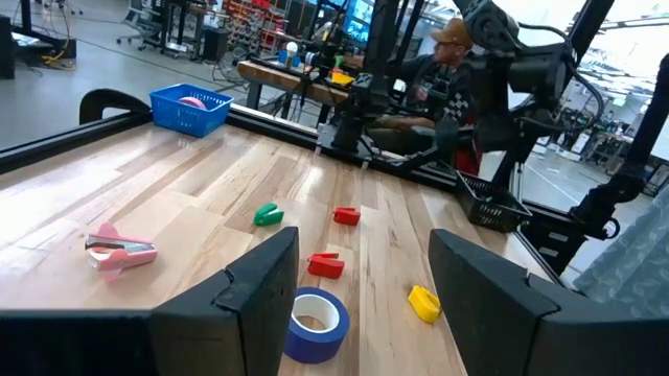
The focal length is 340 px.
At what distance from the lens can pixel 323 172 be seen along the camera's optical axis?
2.275 feet

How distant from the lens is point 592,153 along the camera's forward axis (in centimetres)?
368.7

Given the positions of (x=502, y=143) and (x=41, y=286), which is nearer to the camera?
(x=41, y=286)

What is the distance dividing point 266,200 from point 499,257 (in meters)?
0.46

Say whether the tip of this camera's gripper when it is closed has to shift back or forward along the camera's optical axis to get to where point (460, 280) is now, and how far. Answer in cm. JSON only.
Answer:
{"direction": "back", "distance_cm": 2.3}

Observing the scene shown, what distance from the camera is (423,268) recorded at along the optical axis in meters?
0.47

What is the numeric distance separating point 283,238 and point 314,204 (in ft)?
1.50

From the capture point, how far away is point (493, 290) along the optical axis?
7.2 cm

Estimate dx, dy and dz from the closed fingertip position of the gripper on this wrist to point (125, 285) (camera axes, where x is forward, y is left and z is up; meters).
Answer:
(0.186, 0.196, -0.064)

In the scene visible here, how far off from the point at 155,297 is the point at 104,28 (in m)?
5.37

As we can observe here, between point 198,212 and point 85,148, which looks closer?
point 198,212

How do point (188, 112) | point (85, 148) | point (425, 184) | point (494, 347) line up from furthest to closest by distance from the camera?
point (425, 184)
point (188, 112)
point (85, 148)
point (494, 347)

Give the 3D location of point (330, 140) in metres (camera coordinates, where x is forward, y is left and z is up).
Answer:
(0.823, 0.015, 0.124)

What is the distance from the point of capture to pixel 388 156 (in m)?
0.86

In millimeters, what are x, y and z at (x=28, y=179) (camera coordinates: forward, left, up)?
(389, 359, 14)

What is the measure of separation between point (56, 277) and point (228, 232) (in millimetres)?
169

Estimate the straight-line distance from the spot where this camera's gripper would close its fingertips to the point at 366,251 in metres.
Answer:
0.36

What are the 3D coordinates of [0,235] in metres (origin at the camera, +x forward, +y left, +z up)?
(0.301, 0.302, -0.040)

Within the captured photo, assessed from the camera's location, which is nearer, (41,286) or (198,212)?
(41,286)

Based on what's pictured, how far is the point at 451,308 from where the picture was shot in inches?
3.62

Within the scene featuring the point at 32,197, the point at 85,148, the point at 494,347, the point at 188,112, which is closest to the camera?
the point at 494,347

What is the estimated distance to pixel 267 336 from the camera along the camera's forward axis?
7.2 cm

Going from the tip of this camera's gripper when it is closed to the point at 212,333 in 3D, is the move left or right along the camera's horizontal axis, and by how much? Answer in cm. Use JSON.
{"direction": "left", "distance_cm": 2.8}

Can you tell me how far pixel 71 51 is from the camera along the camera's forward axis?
3.47m

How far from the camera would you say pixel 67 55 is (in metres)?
3.45

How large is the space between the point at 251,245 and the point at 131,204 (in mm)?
154

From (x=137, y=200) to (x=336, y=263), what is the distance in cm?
25.8
